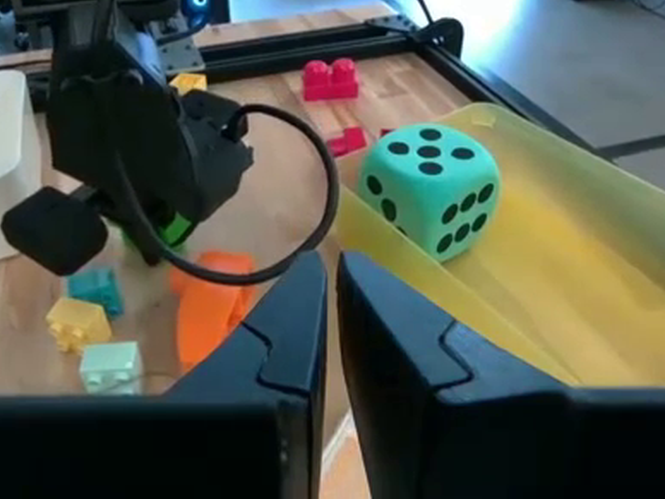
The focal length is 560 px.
Question: Please report the left/right offset of the teal die near 429,179 from the gripper.
1) right by 9 cm
2) left by 9 cm
Answer: 1

Question: Which way, up or down in the wrist camera picture, should the jaws move so they point straight at the yellow tray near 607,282?
1) down
2) up
Answer: 1

Question: Tell me whether the jaws would still fall short of the teal die near 429,179 once pushed 18 cm along their axis.
1) No
2) Yes
Answer: 2

Question: how much further does the gripper need to advance to be level with the yellow tray
1) 43 cm
2) 17 cm
3) 27 cm
Answer: 3

Question: Which direction and how far sideways to align the fingertips with the yellow tray?
1) right by 23 cm
2) left by 23 cm
Answer: 1

